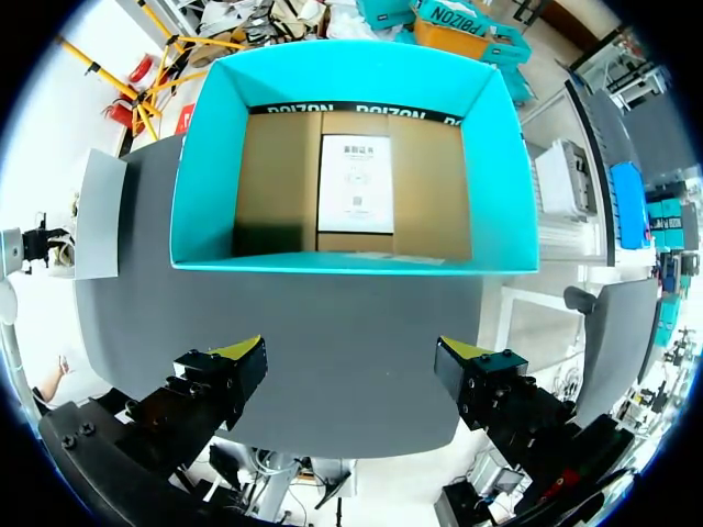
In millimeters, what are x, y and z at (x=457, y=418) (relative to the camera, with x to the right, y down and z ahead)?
(215, 327, 360)

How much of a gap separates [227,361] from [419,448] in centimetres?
50.0

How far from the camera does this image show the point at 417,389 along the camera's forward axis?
1.168 feet

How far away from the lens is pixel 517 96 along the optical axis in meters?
0.349

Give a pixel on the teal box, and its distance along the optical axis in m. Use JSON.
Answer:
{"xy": [209, 166], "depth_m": 0.245}

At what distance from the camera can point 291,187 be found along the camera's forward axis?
0.344m

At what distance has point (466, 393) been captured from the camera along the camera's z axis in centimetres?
7.7

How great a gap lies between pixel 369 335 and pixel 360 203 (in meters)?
0.205

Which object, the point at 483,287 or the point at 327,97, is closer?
the point at 327,97

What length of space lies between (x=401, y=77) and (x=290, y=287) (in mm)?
358

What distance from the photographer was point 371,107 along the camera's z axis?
0.319 meters

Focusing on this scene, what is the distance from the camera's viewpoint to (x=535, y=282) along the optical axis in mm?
495

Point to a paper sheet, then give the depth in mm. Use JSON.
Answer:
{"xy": [356, 181], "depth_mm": 347}

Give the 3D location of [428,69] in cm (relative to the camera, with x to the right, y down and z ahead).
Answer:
(10.4, -26.2, 22.4)

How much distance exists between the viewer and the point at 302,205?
0.345 meters

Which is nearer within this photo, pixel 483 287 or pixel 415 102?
pixel 415 102

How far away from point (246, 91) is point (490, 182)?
1.315 ft

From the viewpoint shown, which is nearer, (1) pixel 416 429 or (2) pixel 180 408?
(2) pixel 180 408

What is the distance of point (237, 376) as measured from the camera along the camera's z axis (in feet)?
0.239
